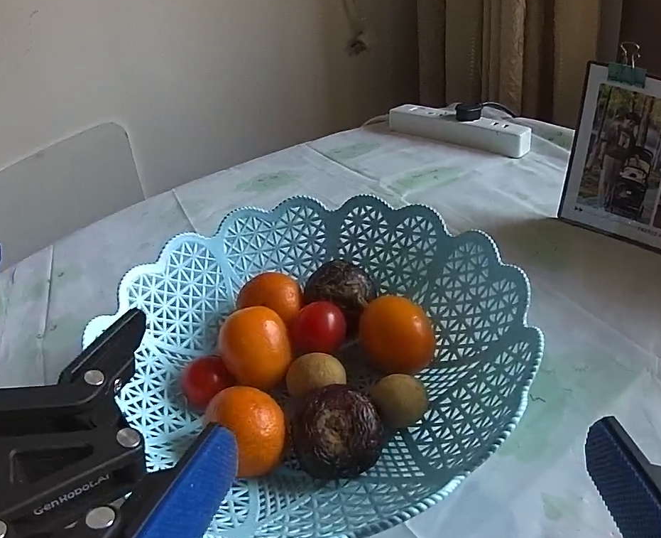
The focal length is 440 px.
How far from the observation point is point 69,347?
277 millimetres

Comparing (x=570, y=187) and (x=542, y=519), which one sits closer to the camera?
(x=542, y=519)

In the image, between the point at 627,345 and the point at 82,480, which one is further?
the point at 627,345

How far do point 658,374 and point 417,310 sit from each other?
147 millimetres

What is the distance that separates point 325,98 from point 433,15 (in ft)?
0.913

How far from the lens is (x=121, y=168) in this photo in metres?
0.697

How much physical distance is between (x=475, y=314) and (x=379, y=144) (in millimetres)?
355

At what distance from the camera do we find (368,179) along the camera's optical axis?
432 mm

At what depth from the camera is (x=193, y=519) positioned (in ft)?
0.279

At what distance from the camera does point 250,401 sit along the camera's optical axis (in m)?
0.175

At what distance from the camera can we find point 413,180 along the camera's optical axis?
1.365 ft

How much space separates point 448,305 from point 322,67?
0.714m

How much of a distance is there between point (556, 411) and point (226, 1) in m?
0.781

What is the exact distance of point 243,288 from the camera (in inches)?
9.78

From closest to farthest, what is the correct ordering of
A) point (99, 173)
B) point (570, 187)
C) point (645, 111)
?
point (645, 111) → point (570, 187) → point (99, 173)

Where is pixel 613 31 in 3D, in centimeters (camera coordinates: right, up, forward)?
(49.6, 46.1, 59.8)

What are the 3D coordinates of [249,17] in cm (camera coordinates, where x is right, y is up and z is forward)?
(-16.5, 45.2, 69.1)

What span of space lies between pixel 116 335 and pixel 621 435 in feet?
0.546

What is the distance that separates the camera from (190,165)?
30.45 inches

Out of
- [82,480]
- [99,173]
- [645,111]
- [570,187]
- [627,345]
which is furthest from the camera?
[99,173]

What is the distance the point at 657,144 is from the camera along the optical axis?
0.880ft

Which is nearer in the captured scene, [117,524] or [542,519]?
[117,524]

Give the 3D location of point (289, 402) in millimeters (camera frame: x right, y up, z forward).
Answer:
(-22, -66, 210)
